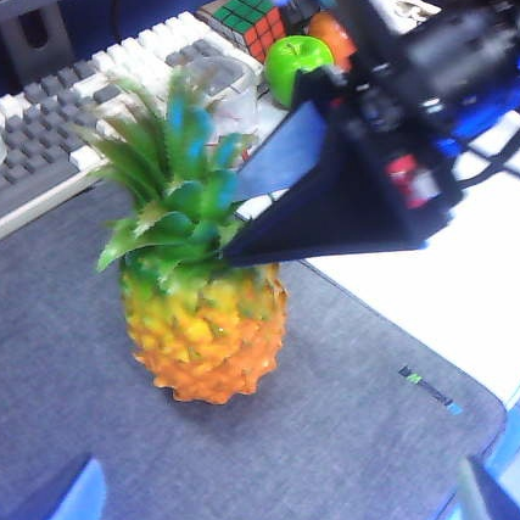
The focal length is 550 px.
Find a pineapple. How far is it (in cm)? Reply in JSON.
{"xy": [205, 319], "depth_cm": 30.5}
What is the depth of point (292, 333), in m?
0.423
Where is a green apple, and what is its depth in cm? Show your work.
Pixel: (294, 54)
Endpoints: (271, 85), (317, 39)
Size in the image = sqrt((317 - 271)^2 + (85 - 39)^2) = 65 px
True size ≈ 7.4 cm
Distance = focal length * true size / size in the image = 550 * 7.4 / 65 = 62.6 cm
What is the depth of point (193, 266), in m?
0.294
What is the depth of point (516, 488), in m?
1.090
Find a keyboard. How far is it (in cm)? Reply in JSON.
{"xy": [48, 166], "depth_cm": 51.2}
